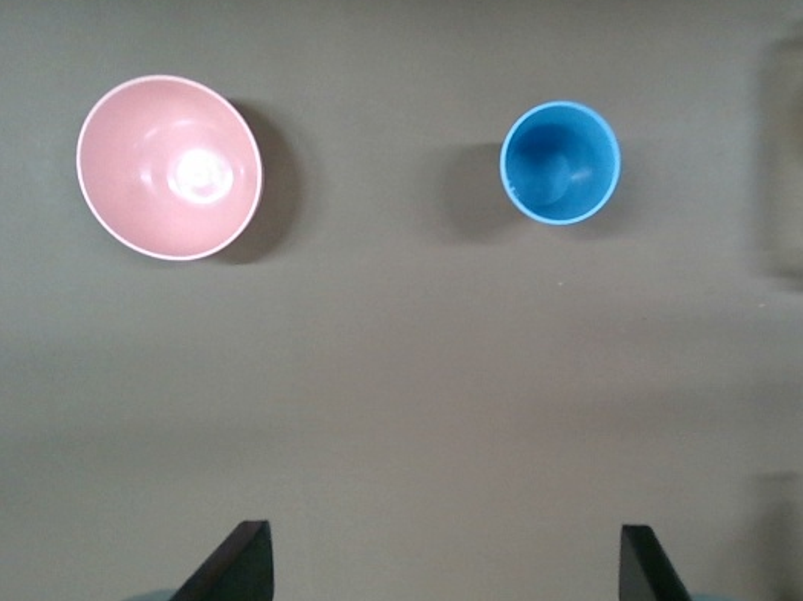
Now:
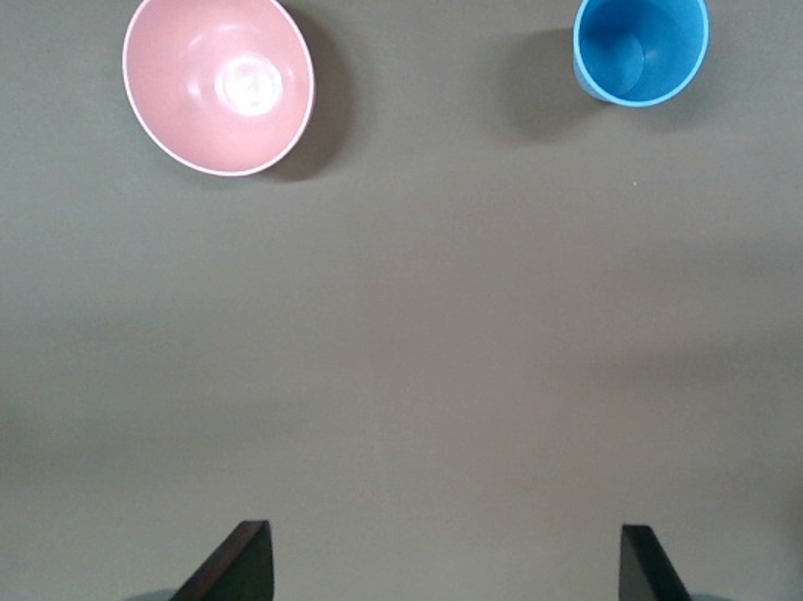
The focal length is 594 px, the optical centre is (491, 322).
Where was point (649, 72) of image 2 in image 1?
[572, 191]
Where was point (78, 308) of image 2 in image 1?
[4, 377]
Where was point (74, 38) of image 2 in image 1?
[31, 120]
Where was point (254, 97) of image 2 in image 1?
[205, 186]
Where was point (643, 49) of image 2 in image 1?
[569, 168]
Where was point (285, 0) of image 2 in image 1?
[241, 101]
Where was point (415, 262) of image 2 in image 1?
[351, 347]
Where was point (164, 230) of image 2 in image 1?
[103, 304]
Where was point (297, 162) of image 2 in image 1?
[243, 247]
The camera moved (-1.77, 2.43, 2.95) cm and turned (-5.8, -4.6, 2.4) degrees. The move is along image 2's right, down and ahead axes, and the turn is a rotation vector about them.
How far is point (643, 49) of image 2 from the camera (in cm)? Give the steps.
Match in image 1: (569, 168)
Lens distortion: small
With the camera's turn undone = (569, 168) rotated by (5.8, 4.6, -2.4) degrees = (613, 95)
Parallax in y = 95 − 49 = 46 px
Pixels from centre = 95 − 322 = -227 px
Depth = (focal length × move down − pixels from centre × move ahead) / parallax = (594 × 2.43 − (-227) × 2.95) / 46 = (1443.42 − (-669.65)) / 46 = 2113.07 / 46 = 45.9 cm
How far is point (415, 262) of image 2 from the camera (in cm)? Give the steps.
Match in image 1: (351, 347)
Lens distortion: small
With the camera's turn undone = (351, 347) rotated by (5.8, 4.6, -2.4) degrees = (400, 292)
Parallax in y = 292 − 262 = 30 px
Pixels from centre = 292 − 322 = -30 px
Depth = (focal length × move down − pixels from centre × move ahead) / parallax = (594 × 2.43 − (-30) × 2.95) / 30 = (1443.42 − (-88.5)) / 30 = 1531.92 / 30 = 51.1 cm
